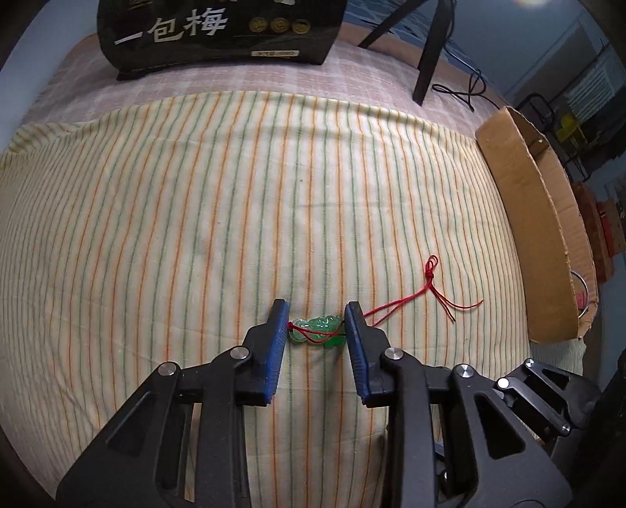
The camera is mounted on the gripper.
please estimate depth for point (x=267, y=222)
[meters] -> The depth is 0.133 m.
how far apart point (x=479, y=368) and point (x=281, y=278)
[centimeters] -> Just about 16.3 cm.
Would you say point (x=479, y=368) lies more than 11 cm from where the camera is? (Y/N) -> Y.
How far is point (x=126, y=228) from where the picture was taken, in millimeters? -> Somewhere near 109 mm.
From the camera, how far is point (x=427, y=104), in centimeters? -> 22.7 cm or so.
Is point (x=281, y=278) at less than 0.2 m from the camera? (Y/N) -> Y.
